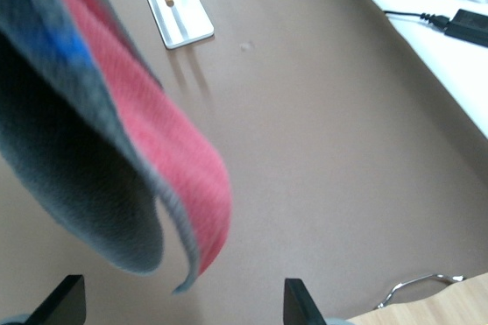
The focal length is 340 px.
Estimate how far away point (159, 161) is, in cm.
13.6
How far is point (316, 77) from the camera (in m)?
0.609
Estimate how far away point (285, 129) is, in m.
0.562
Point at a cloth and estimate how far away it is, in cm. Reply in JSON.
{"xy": [27, 38], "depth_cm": 10.0}
